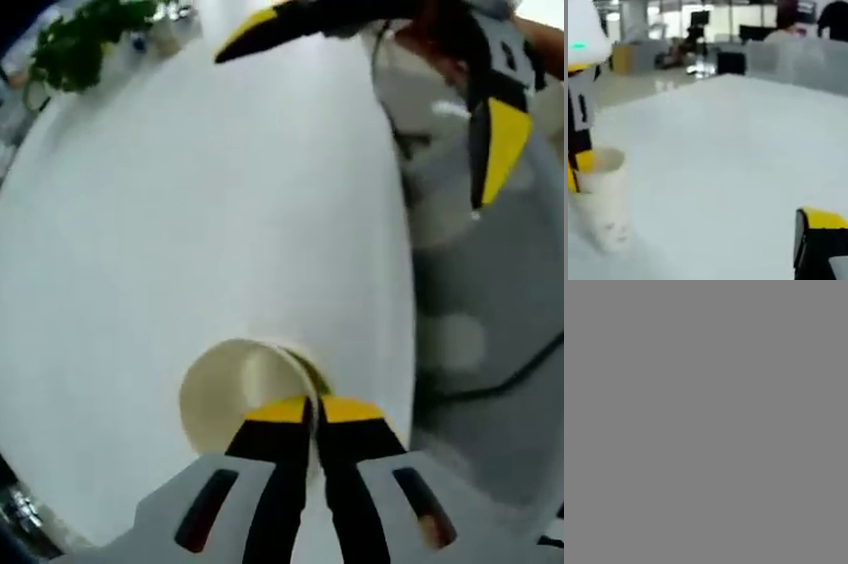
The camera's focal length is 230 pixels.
**Question:** How do point [757, 155] and point [772, 84] compare, which is closer to the camera?
A) point [772, 84]
B) point [757, 155]
**Answer:** B) point [757, 155]

**Question:** What's farther from the viewpoint: point [614, 263] or point [756, 169]?
A) point [756, 169]
B) point [614, 263]
**Answer:** A) point [756, 169]

**Question:** how much behind point [583, 240] is point [769, 100]
A) 60.7 cm
B) 132.1 cm
C) 287.2 cm
**Answer:** A) 60.7 cm

